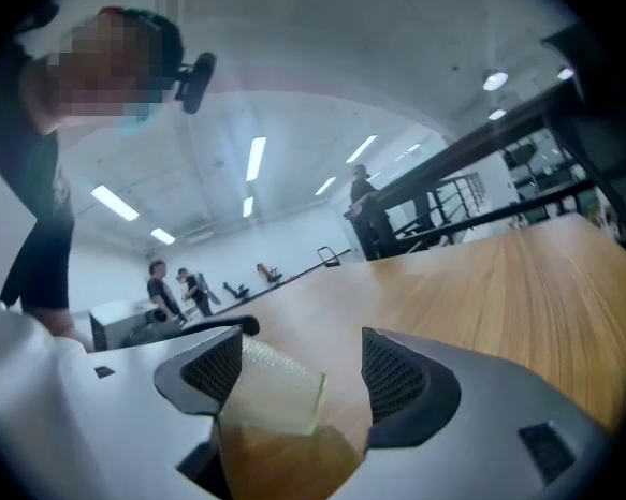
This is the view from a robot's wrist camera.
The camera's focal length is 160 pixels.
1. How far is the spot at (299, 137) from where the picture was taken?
3.43 meters
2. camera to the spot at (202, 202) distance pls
3.84 meters
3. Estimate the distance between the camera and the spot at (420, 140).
3.53 meters
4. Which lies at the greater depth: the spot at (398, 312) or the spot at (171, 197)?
the spot at (171, 197)
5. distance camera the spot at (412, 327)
0.19 meters
